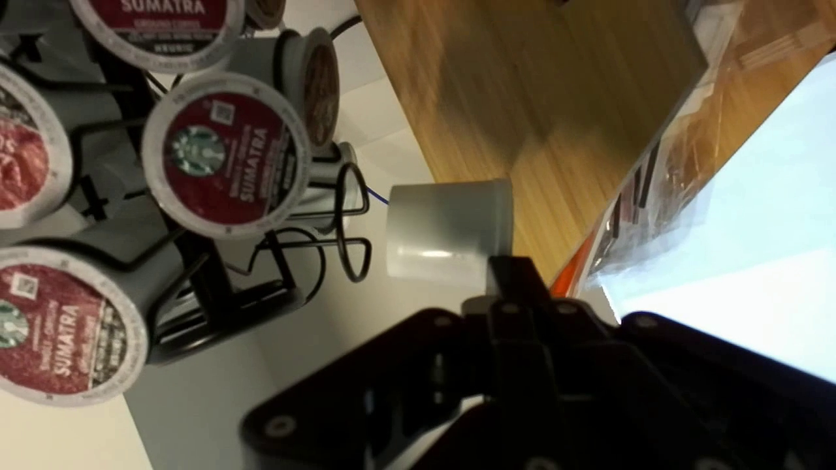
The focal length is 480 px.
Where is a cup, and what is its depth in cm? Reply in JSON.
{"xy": [451, 219], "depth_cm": 17.7}
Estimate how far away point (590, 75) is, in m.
0.208
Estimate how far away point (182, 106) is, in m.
0.150
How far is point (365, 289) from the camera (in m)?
0.915
